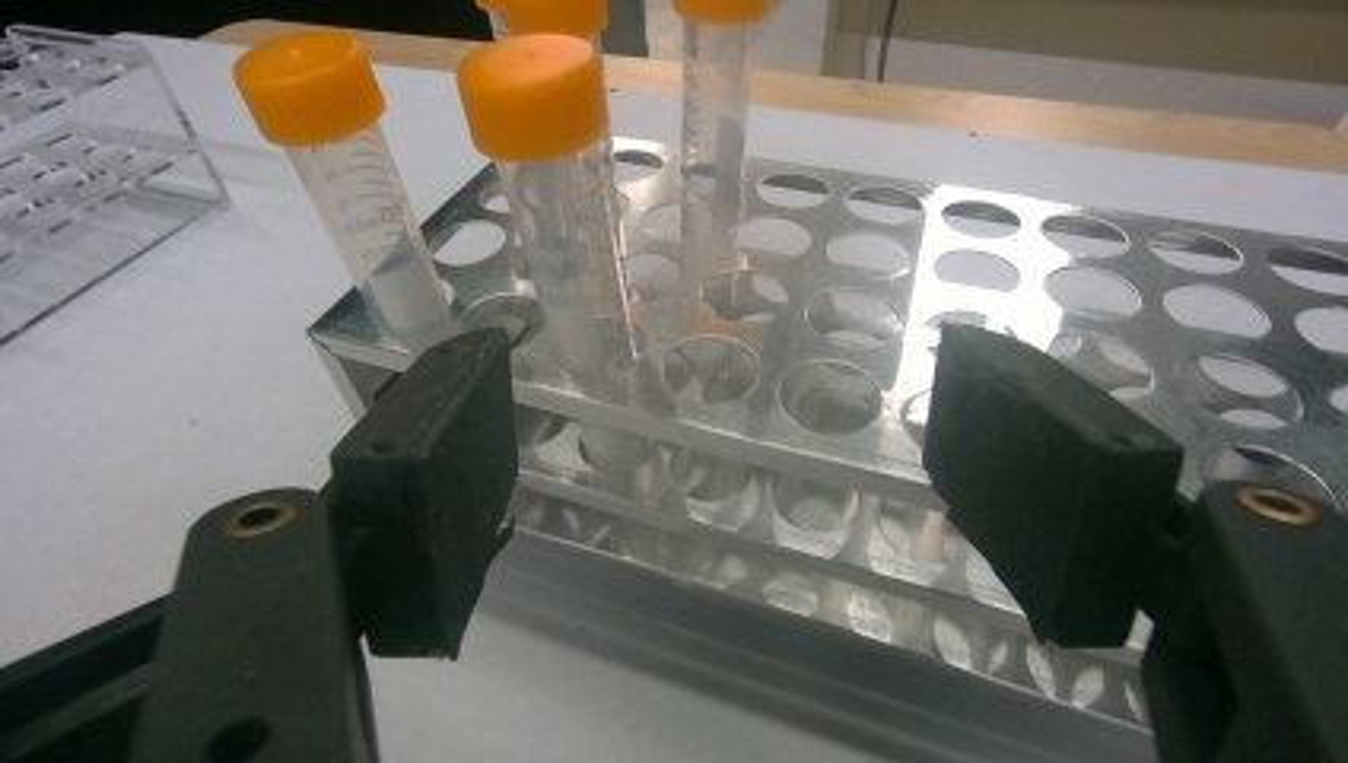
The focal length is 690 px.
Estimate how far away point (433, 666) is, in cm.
17.0
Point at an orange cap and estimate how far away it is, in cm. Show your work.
Position in the image: (306, 84)
Endpoints: (255, 114), (366, 59)
Apparent size = sqrt((366 - 255)^2 + (114 - 59)^2) = 124 px
Real size: about 2.0 cm
Distance from the camera = focal length * real size / apparent size = 690 * 2.0 / 124 = 11.1 cm
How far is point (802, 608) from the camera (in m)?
0.154
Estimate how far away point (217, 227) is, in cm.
31.7
